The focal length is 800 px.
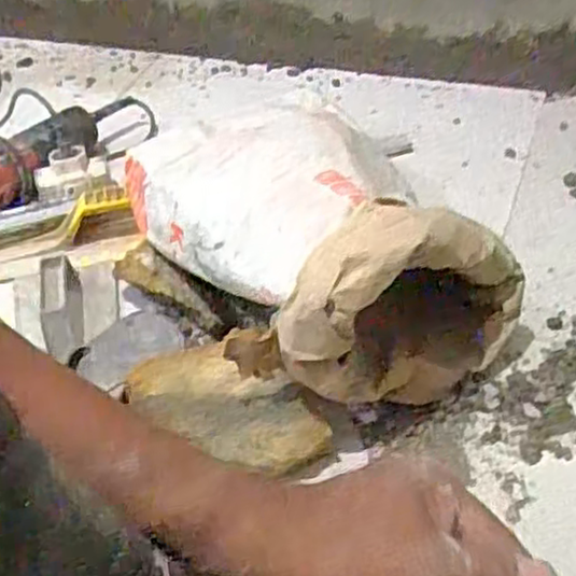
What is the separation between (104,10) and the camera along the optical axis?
1.322 meters

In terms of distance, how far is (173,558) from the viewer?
30.8cm

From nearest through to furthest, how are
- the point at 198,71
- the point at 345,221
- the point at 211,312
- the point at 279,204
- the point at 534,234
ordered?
the point at 345,221 < the point at 279,204 < the point at 211,312 < the point at 534,234 < the point at 198,71

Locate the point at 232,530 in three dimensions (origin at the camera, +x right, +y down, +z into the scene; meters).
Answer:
(-0.023, 0.098, 0.317)

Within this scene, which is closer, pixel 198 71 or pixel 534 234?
pixel 534 234

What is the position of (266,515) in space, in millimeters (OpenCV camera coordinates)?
(-9, 93, 322)

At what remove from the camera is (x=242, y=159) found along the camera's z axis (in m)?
0.802

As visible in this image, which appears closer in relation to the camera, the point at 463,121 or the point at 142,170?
the point at 142,170

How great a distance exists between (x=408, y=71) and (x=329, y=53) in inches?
4.75

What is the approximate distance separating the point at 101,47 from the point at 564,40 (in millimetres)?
726

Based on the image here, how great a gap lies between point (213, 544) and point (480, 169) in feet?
2.623

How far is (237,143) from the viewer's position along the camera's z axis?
33.00 inches

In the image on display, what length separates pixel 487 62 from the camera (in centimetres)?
114.4

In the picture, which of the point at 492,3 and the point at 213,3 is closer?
the point at 492,3

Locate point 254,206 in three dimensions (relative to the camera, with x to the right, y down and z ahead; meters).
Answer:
(-0.030, -0.074, 0.727)

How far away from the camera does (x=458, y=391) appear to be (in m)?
0.737

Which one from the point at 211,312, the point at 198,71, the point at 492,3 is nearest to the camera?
the point at 211,312

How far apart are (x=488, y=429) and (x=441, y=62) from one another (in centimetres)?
63.5

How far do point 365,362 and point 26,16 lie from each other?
996mm

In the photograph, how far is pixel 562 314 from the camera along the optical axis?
32.02 inches

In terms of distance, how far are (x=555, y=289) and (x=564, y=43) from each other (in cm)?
42.3

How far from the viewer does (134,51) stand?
132.5cm

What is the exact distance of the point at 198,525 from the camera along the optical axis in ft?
1.037
